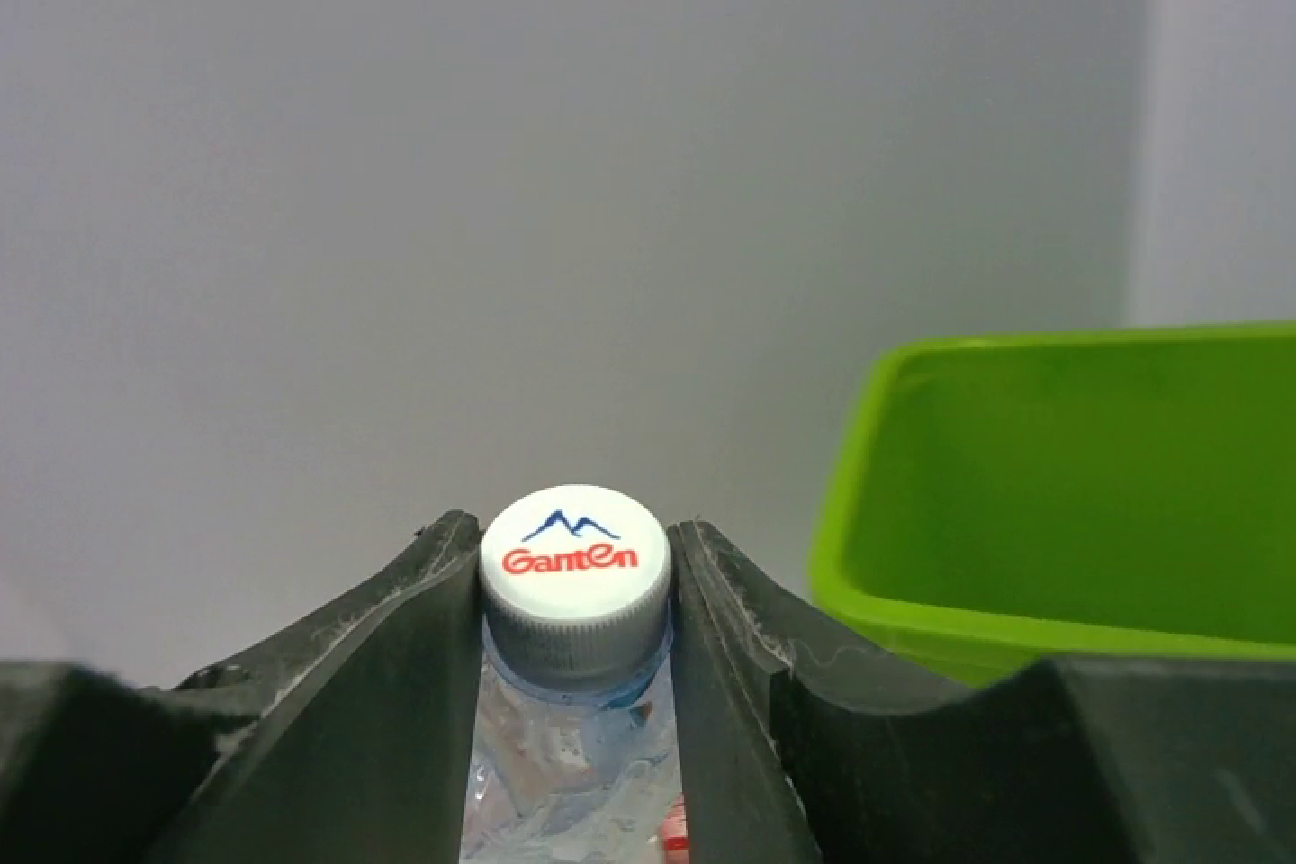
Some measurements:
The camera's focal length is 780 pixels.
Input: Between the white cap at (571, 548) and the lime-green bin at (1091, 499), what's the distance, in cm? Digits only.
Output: 59.3
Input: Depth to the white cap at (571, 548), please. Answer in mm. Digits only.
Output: 125
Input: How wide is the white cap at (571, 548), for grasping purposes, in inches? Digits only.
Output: 1.1
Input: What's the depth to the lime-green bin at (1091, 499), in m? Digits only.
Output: 0.580
